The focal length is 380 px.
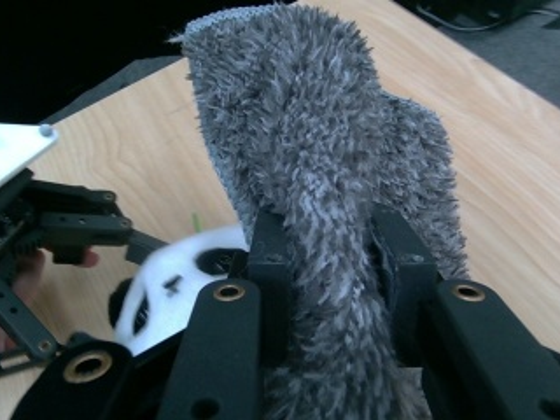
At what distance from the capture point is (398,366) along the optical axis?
0.077 metres

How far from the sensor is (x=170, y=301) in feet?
0.599

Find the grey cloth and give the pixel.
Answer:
(336,175)

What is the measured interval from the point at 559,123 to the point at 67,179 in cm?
45.2

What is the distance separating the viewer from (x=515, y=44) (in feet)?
4.057

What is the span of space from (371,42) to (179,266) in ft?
1.090

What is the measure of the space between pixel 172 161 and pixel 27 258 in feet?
0.489

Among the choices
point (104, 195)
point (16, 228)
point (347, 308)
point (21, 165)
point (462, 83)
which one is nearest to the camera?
point (347, 308)

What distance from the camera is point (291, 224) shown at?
8.6cm

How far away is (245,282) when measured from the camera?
0.074 m

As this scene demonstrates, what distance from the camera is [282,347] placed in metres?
0.077

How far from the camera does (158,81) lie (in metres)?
0.421

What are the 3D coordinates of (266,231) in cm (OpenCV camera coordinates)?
(-0.3, 0.5, 8.6)

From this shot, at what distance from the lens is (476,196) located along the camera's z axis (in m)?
0.299

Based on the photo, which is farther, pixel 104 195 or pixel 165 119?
pixel 165 119

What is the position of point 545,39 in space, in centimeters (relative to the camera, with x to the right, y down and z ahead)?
(88.8, -57.2, 122.9)

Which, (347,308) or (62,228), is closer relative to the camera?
(347,308)

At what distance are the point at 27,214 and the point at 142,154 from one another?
0.559 ft
